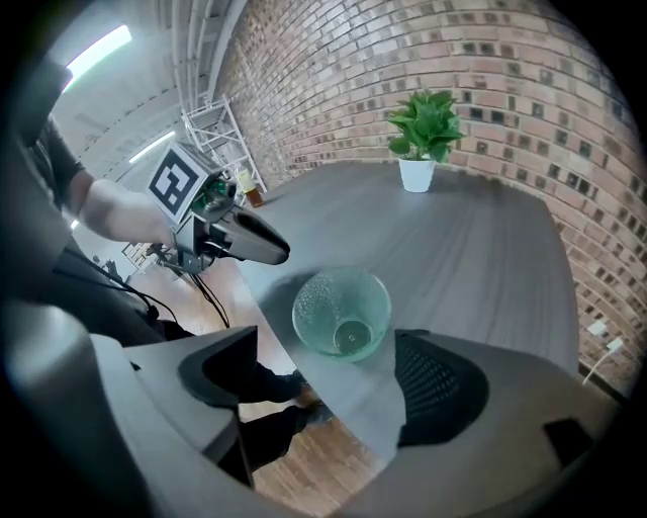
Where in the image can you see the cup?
[342, 312]

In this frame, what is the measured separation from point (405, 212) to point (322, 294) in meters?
0.312

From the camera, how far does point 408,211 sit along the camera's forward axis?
338 mm

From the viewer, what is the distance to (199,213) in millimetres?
135

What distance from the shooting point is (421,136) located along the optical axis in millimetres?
268

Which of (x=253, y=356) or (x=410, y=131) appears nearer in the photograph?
(x=253, y=356)

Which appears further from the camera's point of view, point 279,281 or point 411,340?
point 279,281

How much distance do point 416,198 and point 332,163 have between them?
753mm

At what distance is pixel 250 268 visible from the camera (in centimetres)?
33.7

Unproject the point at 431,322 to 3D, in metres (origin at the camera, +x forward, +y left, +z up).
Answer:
(0.162, -0.137, -0.086)

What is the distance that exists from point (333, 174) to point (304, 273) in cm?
63.3

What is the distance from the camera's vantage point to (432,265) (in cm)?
21.9

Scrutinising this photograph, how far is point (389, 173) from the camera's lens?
0.557 meters

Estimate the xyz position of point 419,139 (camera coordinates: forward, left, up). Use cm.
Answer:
(27.4, -22.5, 27.2)

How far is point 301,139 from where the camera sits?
1.006 metres

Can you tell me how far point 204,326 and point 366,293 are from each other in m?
1.885

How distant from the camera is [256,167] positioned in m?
2.010

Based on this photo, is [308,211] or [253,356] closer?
[253,356]
